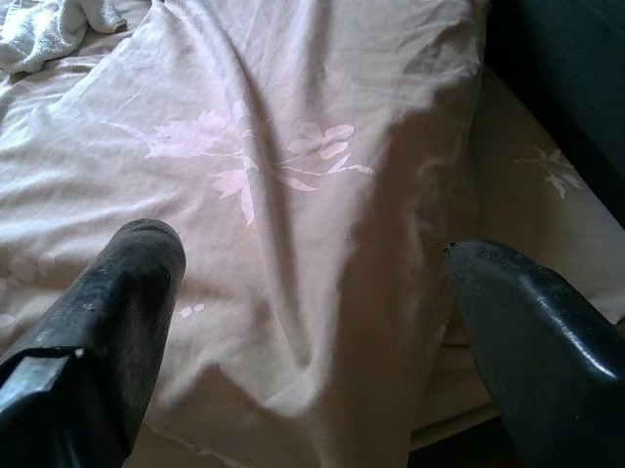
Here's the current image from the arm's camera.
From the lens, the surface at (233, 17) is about 38.2 cm away.
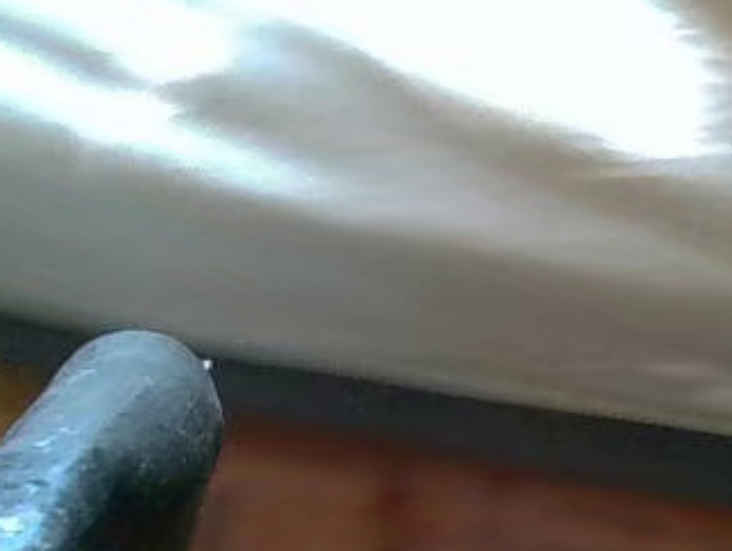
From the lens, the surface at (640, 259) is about 28.0 cm away.
